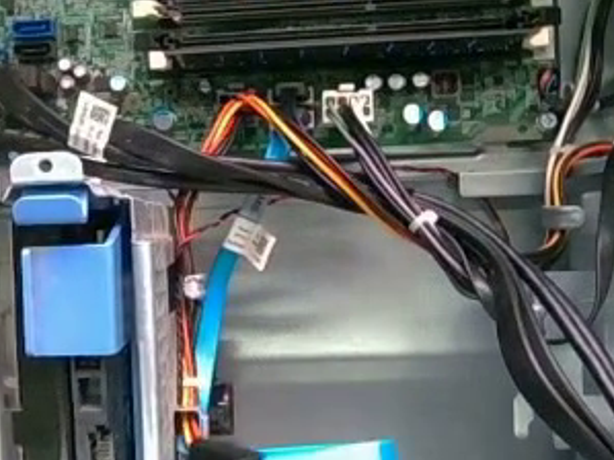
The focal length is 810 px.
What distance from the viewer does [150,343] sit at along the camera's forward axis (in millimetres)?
199

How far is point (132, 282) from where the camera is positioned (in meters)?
0.203

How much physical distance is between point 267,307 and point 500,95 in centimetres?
12.6

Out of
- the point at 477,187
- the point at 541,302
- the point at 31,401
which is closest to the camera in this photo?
the point at 31,401

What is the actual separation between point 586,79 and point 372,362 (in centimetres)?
13.9

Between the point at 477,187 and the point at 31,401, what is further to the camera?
the point at 477,187

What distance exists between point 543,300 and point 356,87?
0.373 feet

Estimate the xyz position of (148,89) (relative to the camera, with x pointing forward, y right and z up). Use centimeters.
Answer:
(32.4, -6.4, 5.7)

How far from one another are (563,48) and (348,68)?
0.086 m

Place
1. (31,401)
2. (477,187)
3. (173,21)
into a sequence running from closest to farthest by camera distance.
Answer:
1. (31,401)
2. (173,21)
3. (477,187)

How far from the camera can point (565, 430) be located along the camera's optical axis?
0.741 ft

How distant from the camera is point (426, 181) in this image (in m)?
0.343

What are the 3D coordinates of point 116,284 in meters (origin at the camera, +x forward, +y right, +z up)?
(0.189, -0.045, -0.013)

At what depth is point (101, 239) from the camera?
0.633ft

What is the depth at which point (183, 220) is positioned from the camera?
0.273 meters

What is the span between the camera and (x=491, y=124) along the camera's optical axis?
334 millimetres

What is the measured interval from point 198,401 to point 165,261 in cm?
6.2

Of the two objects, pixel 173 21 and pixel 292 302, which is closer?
pixel 173 21

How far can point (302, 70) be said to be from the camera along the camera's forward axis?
32.3cm

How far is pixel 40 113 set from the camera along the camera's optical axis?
0.262 metres

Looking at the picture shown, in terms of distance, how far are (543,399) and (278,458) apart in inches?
3.24

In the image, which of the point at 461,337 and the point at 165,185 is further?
the point at 461,337

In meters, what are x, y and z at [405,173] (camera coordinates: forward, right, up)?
(0.338, 0.039, 0.023)
